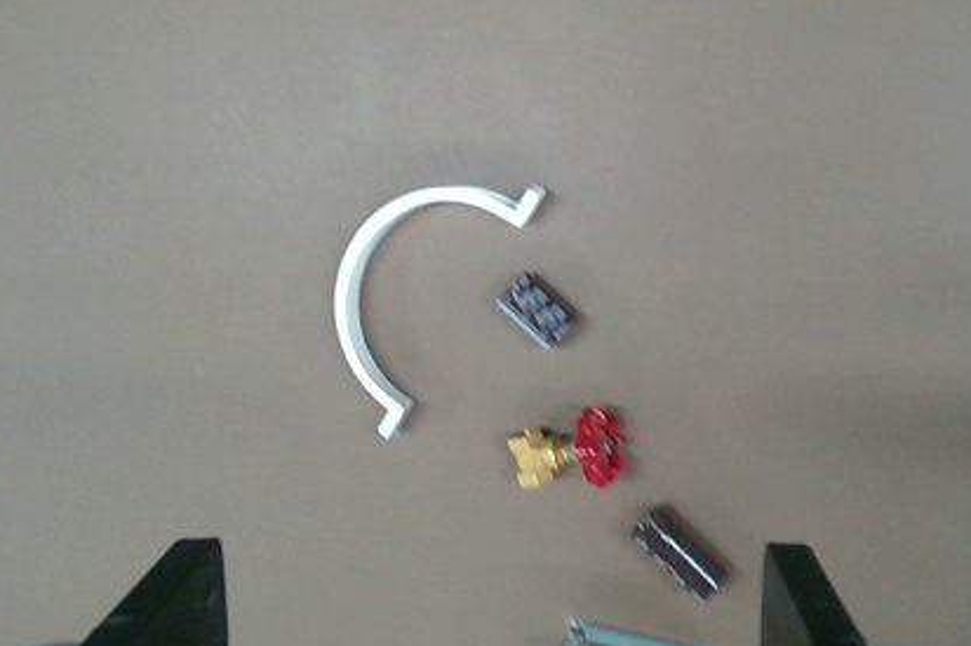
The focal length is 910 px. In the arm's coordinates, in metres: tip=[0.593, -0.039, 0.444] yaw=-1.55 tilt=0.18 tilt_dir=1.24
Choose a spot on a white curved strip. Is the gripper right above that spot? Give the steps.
White curved strip: at (509, 210)
Spot straight below the gripper: (650, 322)
Error right in the picture ≈ -0.088 m
Error up in the picture ≈ 0.077 m
Picture right, in the arm's axes = (cos(yaw), sin(yaw)) = (cos(-1.55), sin(-1.55)) = (0.021, -1.000)
Picture up, in the arm's axes = (-sin(yaw), cos(yaw)) = (1.000, 0.021)
Move = error right · picture right + error up · picture up = -0.088 · (0.021, -1.000) + 0.077 · (1.000, 0.021) = (0.075, 0.090) m
Target = tip + move = (0.593, -0.039) + (0.075, 0.090) = (0.668, 0.051) m
Length of the move = √(0.075² + 0.090²) = 0.117 m
Lined up (within 0.02 m)? 0.117 ≥ 0.02, so no
